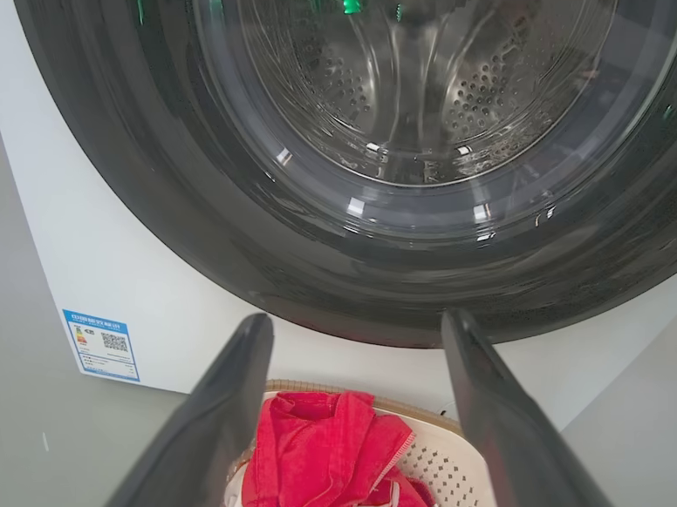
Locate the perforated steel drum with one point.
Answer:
(416, 76)

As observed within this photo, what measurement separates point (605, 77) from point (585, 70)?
0.046ft

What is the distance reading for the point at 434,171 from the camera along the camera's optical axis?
0.35 meters

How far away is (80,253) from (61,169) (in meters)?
0.09

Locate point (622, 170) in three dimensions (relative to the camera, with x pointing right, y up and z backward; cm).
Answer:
(21.2, 6.3, -30.1)

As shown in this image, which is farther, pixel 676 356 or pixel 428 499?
pixel 676 356

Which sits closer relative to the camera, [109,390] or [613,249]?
[613,249]

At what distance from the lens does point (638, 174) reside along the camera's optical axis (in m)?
0.30

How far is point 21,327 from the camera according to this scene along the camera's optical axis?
1.796ft

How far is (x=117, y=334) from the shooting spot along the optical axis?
461 millimetres

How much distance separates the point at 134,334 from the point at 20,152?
0.20 metres

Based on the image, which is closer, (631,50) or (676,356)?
(631,50)

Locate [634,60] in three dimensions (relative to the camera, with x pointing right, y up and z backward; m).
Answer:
(0.199, 0.131, -0.270)

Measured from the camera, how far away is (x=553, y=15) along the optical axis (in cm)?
27.8

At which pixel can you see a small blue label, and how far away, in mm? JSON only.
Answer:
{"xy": [101, 346], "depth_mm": 475}

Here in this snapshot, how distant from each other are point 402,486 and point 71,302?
1.253 feet

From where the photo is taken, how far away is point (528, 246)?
34.1 centimetres

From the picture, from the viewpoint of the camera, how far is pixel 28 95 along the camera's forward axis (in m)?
0.31

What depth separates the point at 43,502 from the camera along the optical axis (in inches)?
16.32
